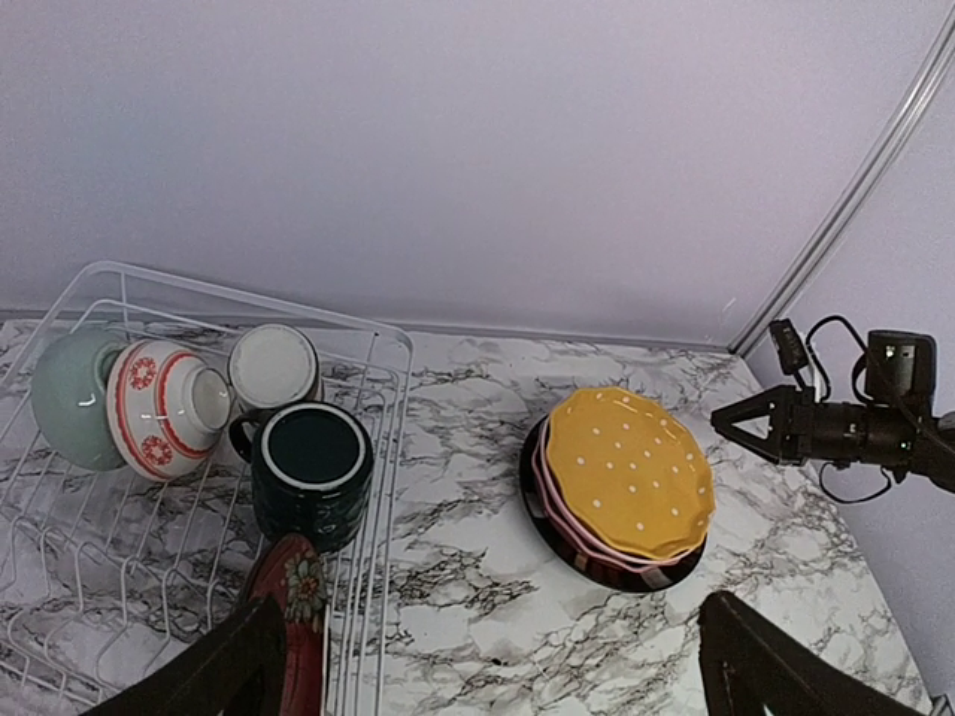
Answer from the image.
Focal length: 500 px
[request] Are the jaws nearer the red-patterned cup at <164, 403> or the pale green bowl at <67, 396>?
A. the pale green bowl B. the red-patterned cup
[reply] B.
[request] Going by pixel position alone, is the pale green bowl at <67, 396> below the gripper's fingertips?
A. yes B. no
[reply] B.
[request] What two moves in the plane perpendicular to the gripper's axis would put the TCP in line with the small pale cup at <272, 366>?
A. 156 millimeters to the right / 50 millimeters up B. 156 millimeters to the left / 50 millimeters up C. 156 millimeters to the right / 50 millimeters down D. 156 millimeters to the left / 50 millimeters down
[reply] D.
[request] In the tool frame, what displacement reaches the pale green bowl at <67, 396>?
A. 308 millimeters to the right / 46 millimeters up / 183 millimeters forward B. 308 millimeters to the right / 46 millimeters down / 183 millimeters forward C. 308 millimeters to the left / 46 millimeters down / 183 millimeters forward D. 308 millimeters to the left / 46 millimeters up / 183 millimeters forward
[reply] C.
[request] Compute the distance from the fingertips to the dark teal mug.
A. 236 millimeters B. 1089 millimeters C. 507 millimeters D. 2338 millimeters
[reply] A.
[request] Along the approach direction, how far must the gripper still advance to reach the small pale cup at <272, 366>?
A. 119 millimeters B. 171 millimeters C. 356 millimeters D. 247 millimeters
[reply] D.
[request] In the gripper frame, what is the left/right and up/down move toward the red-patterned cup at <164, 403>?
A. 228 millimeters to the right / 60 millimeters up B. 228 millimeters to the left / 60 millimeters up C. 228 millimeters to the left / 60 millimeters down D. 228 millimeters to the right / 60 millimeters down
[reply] C.
